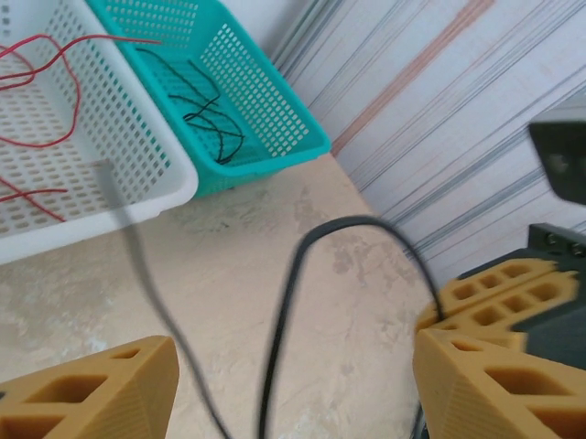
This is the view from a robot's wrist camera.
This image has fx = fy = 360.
Query: In gripper-forward terms, how far away is the white basket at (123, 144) from the tips? In centimetres, please.
Result: 31.9 cm
Query: What's the horizontal offset of the white basket from the tool tip in this view? In centimetres, please.
Result: left 18.8 cm
